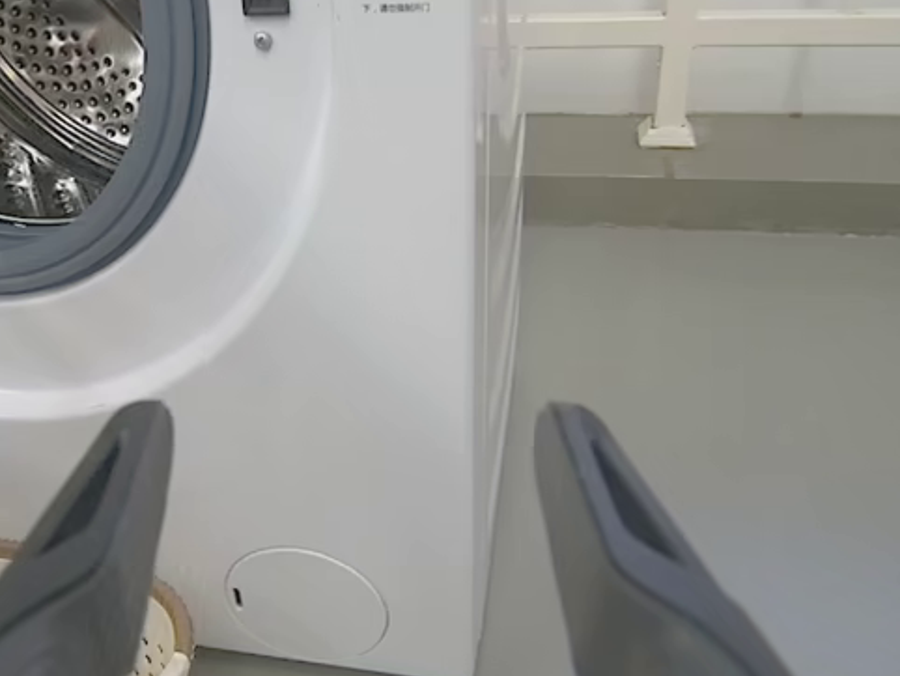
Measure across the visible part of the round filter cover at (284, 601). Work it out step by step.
Actual size ≈ 10.0 cm
Opposite edges: (229, 593), (386, 617)
Size in the image = sqrt((386 - 229)^2 + (617 - 593)^2) = 159 px
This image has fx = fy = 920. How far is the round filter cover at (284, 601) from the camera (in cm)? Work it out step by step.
Depth = focal length * actual size / size in the image = 920 * 10.0 / 159 = 57.9 cm
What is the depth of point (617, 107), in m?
1.23
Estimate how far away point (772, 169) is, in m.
1.09
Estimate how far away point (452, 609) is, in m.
0.54
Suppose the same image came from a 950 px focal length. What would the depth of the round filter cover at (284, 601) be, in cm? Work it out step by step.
Depth = focal length * actual size / size in the image = 950 * 10.0 / 159 = 59.7 cm
